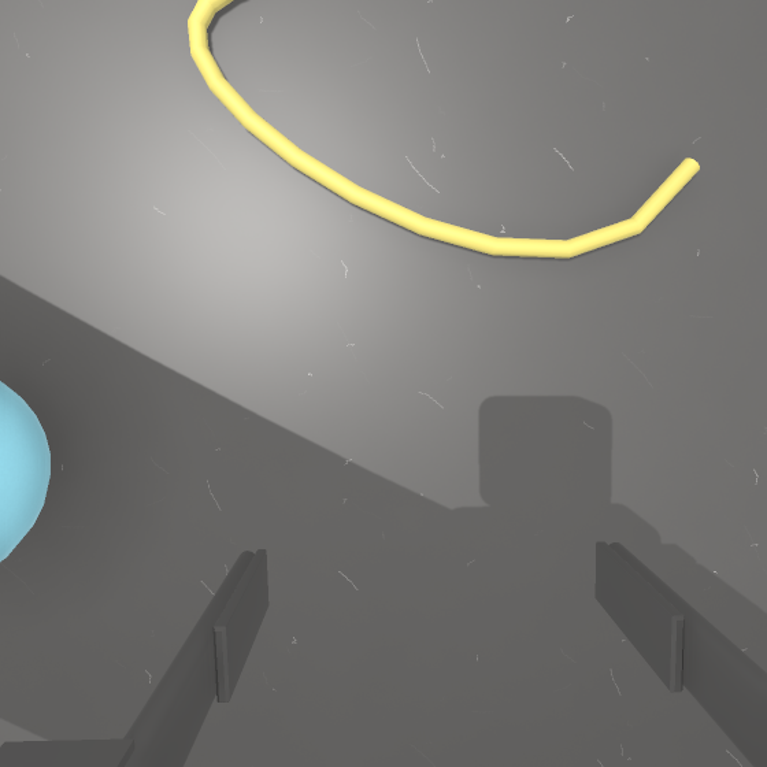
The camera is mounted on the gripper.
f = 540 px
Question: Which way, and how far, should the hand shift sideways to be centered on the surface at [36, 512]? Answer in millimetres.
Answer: About 108 mm to the left.

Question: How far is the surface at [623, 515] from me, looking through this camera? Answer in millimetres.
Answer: The surface at [623, 515] sits about 186 mm away.

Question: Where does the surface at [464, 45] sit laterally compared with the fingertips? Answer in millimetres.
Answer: Roughly 16 mm to the right for the surface at [464, 45].

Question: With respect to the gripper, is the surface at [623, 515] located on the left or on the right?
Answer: Should be right.

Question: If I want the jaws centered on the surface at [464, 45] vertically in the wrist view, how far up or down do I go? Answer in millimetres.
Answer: About 138 mm up.

